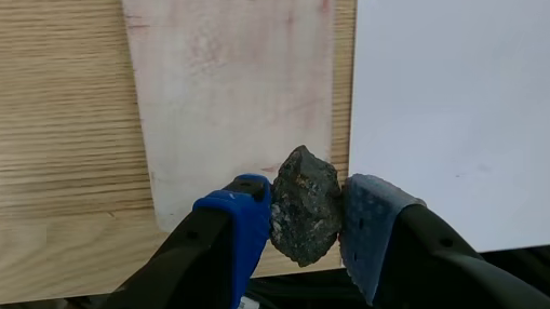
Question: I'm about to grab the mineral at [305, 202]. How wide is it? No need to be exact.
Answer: 2 centimeters

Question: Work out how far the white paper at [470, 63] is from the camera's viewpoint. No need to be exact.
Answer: 15 centimeters

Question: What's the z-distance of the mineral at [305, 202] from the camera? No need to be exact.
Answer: 13 centimeters

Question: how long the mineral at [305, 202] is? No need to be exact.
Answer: 4 centimeters

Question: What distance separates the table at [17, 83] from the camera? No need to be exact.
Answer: 13 centimeters

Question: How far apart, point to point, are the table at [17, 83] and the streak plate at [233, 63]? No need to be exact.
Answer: 7 centimeters

